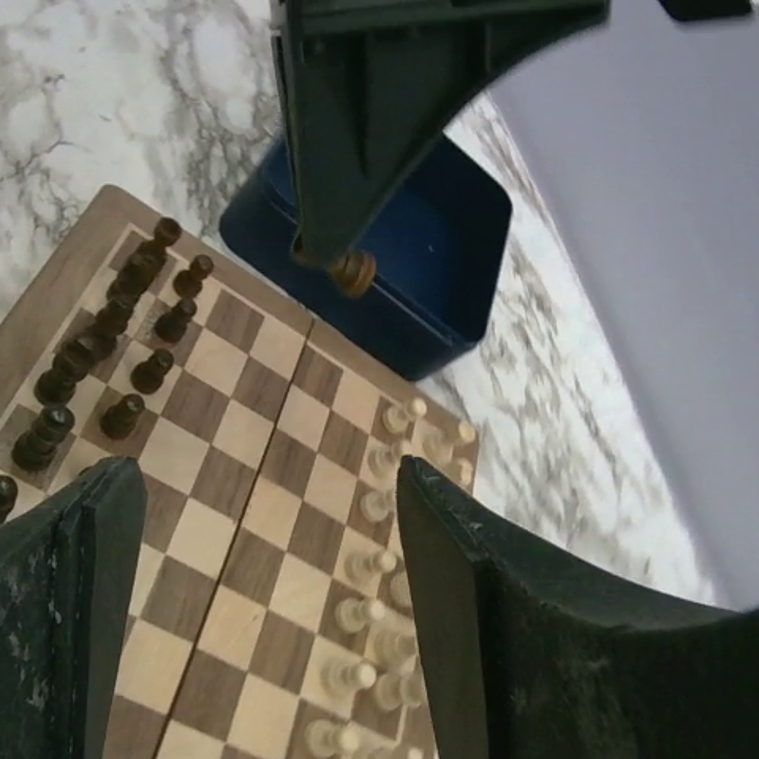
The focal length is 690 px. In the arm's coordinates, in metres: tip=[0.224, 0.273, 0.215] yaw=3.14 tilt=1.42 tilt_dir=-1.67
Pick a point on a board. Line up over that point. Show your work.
Board: pixel (256, 435)
Going straight down, the gripper lands at: (31, 621)
Error right in the image ≈ 0.093 m
Error up in the image ≈ 0.099 m
Image right, in the arm's axes = (cos(yaw), sin(yaw)) = (cos(3.14), sin(3.14)) = (-1.000, 0.002)
Image up, in the arm's axes = (-sin(yaw), cos(yaw)) = (-0.002, -1.000)
Move = error right × image right + error up × image up = 0.093 × (-1.000, 0.002) + 0.099 × (-0.002, -1.000) = (-0.093, -0.099) m
Goal = tip + move = (0.224, 0.273) + (-0.093, -0.099) = (0.131, 0.174) m
Length of the move = √((-0.093)² + (-0.099)²) = 0.136 m
Lined up already (within 0.02 m)? 0.136 ≥ 0.02, so no
